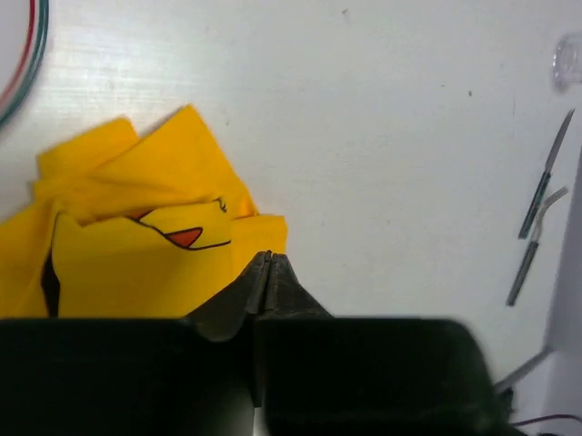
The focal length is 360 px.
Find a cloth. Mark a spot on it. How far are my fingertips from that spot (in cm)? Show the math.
Where the fingertips would meet: at (271, 261), depth ≈ 14.9 cm
Cloth: at (148, 224), depth ≈ 18.2 cm
Forward = object depth − fingertip depth = 18.2 − 14.9 = 3.3 cm
Right of the fingertips ≈ -6.4 cm
Down from the fingertips ≈ -1.5 cm
Total distance = √(forward² + right² + down²) = √(3.3² + (-6.4)² + (-1.5)²) = 7.4 cm
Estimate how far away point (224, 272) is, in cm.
22.4
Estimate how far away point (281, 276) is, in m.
0.112
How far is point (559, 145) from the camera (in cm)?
57.7
